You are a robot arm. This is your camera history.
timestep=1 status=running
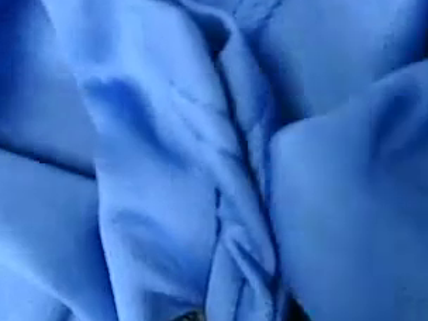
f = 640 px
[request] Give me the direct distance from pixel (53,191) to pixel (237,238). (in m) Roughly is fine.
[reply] approx. 0.05 metres
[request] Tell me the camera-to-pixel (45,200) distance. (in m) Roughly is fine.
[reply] approx. 0.15 metres
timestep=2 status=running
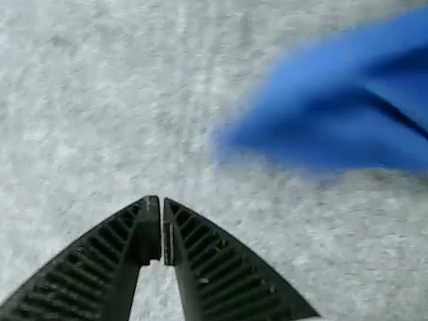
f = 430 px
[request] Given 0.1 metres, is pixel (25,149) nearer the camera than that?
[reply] no
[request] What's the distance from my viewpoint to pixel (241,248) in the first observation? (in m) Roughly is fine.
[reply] approx. 0.12 metres
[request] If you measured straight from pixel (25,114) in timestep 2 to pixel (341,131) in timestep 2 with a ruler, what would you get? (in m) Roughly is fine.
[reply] approx. 0.16 metres
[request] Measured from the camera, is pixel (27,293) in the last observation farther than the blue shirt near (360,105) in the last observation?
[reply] no
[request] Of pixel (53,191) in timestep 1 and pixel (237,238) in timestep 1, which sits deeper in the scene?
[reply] pixel (53,191) in timestep 1
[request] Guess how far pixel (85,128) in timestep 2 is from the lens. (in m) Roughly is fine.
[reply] approx. 0.22 metres
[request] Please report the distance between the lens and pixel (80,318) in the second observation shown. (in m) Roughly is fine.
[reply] approx. 0.08 metres
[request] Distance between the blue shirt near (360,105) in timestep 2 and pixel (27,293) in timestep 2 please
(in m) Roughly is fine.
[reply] approx. 0.17 metres
